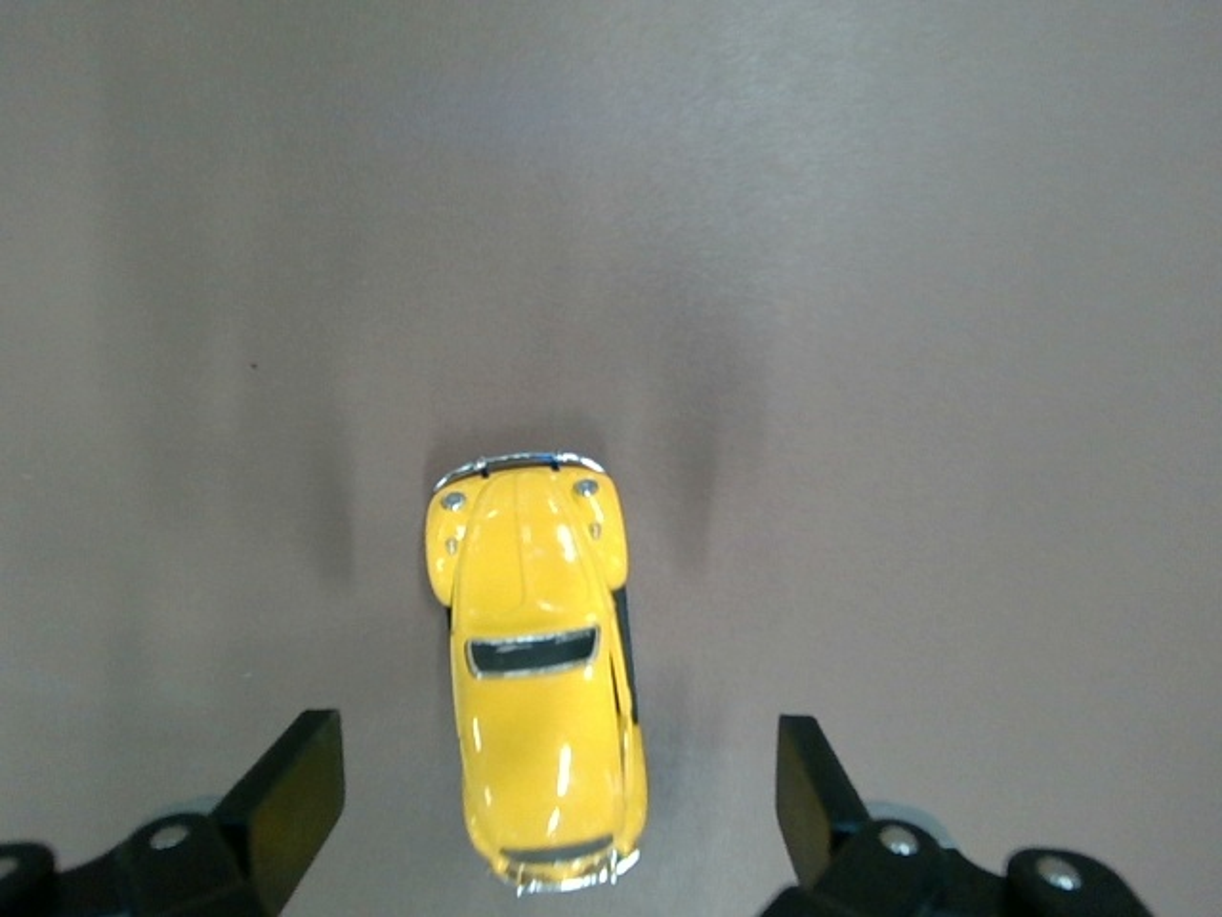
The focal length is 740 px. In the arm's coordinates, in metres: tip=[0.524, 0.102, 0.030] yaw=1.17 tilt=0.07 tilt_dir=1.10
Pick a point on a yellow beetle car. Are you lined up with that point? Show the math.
Yellow beetle car: pixel (524, 526)
Spot straight below the gripper: (567, 730)
Offset right in the picture ≈ -0.008 m
Offset up in the picture ≈ 0.044 m
Picture right, in the arm's axes = (cos(yaw), sin(yaw)) = (cos(1.17), sin(1.17)) = (0.390, 0.921)
Picture up, in the arm's axes = (-sin(yaw), cos(yaw)) = (-0.921, 0.390)
Move = offset right · picture right + offset up · picture up = -0.008 · (0.390, 0.921) + 0.044 · (-0.921, 0.390) = (-0.044, 0.010) m
Goal = tip + move = (0.524, 0.102) + (-0.044, 0.010) = (0.480, 0.112) m
Distance to move = √((-0.044)² + 0.010²) = 0.045 m
Lined up (within 0.02 m)? 0.045 ≥ 0.02, so no
